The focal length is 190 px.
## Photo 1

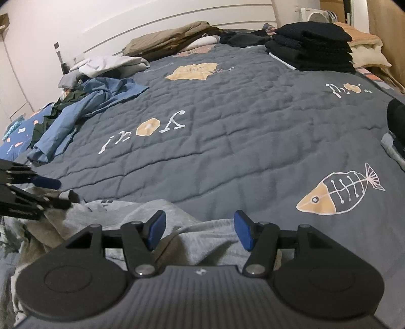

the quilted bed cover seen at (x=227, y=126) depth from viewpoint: 13 inches.
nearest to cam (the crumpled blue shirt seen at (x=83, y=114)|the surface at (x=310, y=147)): The surface at (x=310, y=147).
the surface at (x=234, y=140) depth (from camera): 12 inches.
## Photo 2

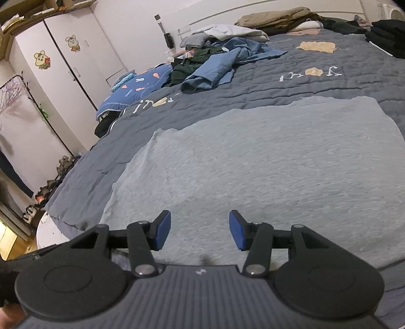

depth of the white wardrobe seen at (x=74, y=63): 59 inches.
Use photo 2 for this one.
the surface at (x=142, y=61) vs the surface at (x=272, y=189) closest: The surface at (x=272, y=189).
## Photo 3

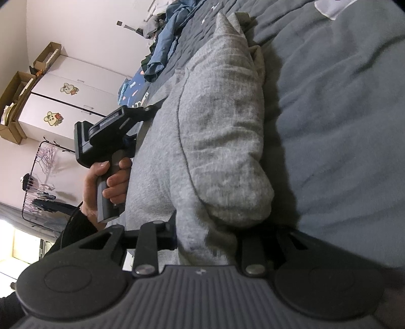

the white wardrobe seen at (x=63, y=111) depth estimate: 67 inches.
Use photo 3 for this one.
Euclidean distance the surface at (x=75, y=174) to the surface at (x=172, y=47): 87 inches.
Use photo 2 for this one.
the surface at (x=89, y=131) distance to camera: 71 inches.
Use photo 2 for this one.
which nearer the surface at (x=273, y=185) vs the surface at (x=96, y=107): The surface at (x=273, y=185).
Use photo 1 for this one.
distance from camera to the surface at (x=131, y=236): 3 inches.
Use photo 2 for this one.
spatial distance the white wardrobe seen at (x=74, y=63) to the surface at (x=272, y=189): 92 inches.
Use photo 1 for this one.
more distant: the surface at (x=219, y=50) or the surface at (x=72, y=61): The surface at (x=72, y=61).
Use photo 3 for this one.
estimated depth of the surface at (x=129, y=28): 62 inches.
